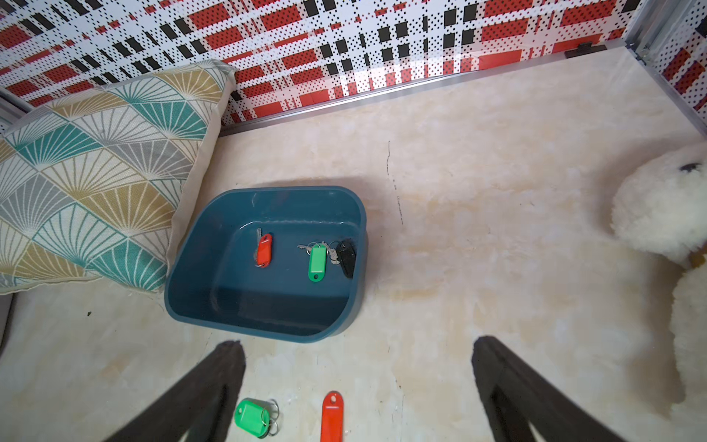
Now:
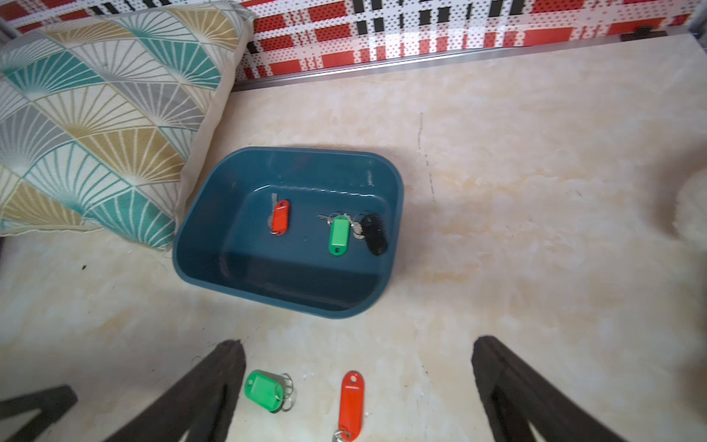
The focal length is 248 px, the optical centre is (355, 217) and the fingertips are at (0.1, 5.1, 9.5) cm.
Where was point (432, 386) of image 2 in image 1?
[405, 400]
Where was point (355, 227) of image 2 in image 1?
[331, 253]
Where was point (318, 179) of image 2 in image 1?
[296, 212]
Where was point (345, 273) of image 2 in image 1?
[322, 298]
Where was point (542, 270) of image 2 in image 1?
[501, 279]
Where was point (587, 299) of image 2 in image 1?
[543, 303]
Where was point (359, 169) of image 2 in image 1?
[330, 200]
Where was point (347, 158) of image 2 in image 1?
[318, 192]
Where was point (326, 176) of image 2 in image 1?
[303, 209]
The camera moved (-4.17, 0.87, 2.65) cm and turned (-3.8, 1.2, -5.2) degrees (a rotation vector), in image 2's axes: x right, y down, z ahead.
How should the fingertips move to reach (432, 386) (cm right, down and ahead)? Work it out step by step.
Match in image 1: (405, 400)
Lens distortion: small
Without the rotation = (405, 400) rotated by (3.8, -1.2, 5.2) degrees = (382, 379)
Shift in x = 382 - 432 = -50 px
Pixels from centre = 382 - 355 = 27 px
Depth = (focal length * move right - pixels from centre * move ahead) / shift = (248 * (-4.17) - 27 * 2.65) / (-50) = (-1034.16 - 71.55) / (-50) = -1105.71 / (-50) = 22.1 cm
Right of the camera ≈ 6.8 cm
Down from the camera ≈ 14.2 cm
From the fingertips = (right, down, depth) - fingertips = (6.8, 14.2, 22.1) - (0.1, 5.1, 9.5) = (6.7, 9.1, 12.6) cm
Is that point where the fingertips would close? no
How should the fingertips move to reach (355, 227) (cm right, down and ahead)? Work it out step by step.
Match in image 1: (331, 253)
Lens distortion: small
Without the rotation = (331, 253) rotated by (3.8, -1.2, 5.2) degrees = (324, 234)
Shift in x = 324 - 355 = -31 px
Pixels from centre = 324 - 355 = -31 px
Depth = (focal length * move right - pixels from centre * move ahead) / shift = (248 * (-4.17) - (-31) * 2.65) / (-31) = (-1034.16 - (-82.15)) / (-31) = -952.01 / (-31) = 30.7 cm
Right of the camera ≈ -0.1 cm
Down from the camera ≈ 1.1 cm
From the fingertips = (right, down, depth) - fingertips = (-0.1, 1.1, 30.7) - (0.1, 5.1, 9.5) = (-0.2, -4.0, 21.2) cm
Is that point where the fingertips would close? no
